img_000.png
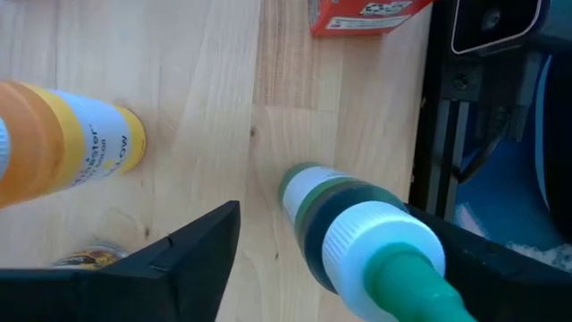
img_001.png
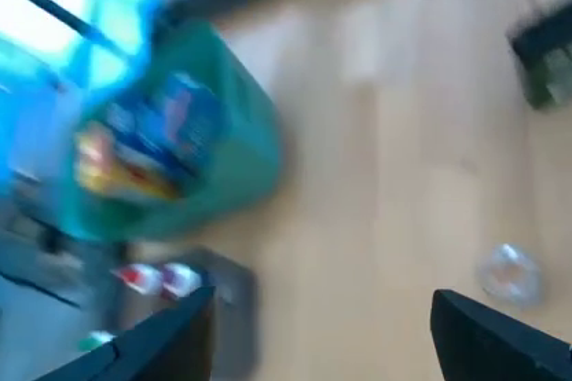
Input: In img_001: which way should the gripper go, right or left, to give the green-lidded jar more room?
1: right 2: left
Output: 2
